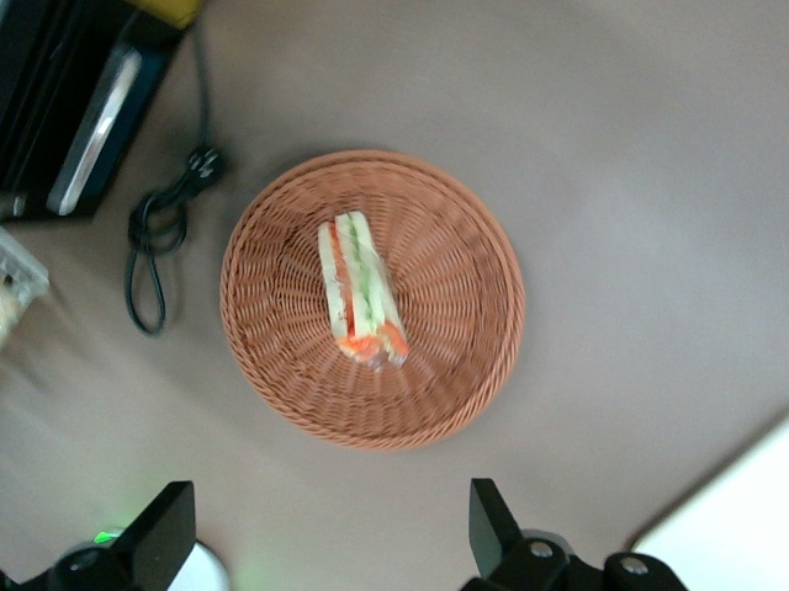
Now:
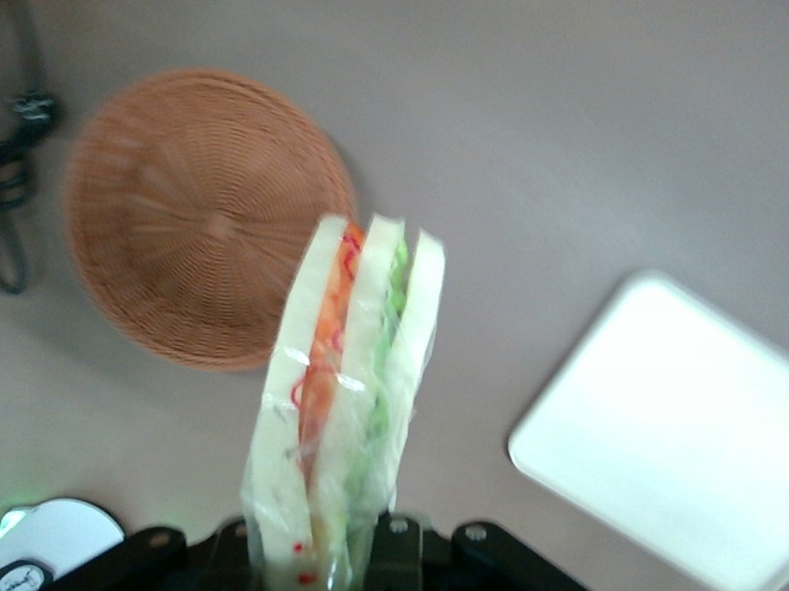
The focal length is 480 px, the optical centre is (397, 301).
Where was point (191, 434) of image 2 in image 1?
[304, 491]
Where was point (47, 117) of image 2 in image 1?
[212, 172]
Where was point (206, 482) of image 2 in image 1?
[311, 537]
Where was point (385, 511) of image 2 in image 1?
on the gripper
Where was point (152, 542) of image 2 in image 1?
on the gripper
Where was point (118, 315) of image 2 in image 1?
[261, 381]
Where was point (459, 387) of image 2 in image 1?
[589, 488]
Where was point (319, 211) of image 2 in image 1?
[479, 299]
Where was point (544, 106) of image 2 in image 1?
[743, 221]
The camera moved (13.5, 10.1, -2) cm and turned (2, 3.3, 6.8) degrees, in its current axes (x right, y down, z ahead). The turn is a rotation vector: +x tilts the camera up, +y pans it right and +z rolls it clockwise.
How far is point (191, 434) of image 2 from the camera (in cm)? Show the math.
Same point in image 1: (304, 491)
Lens distortion: small
Without the rotation = (304, 491) rotated by (-2, -3.3, -6.8) degrees = (298, 525)
Parallax in x = 298 − 191 = 107 px
Pixels from centre = 298 − 397 = -99 px
Depth = (focal length × move right − pixels from centre × move ahead) / parallax = (480 × 13.5 − (-99) × (-2)) / 107 = (6480 − 198) / 107 = 6282 / 107 = 58.7 cm
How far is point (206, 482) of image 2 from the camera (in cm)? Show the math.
Same point in image 1: (311, 537)
Lens distortion: small
Without the rotation = (311, 537) rotated by (-2, -3.3, -6.8) degrees = (311, 571)
Parallax in x = 311 − 206 = 105 px
Pixels from centre = 311 − 397 = -86 px
Depth = (focal length × move right − pixels from centre × move ahead) / parallax = (480 × 13.5 − (-86) × (-2)) / 105 = (6480 − 172) / 105 = 6308 / 105 = 60.1 cm
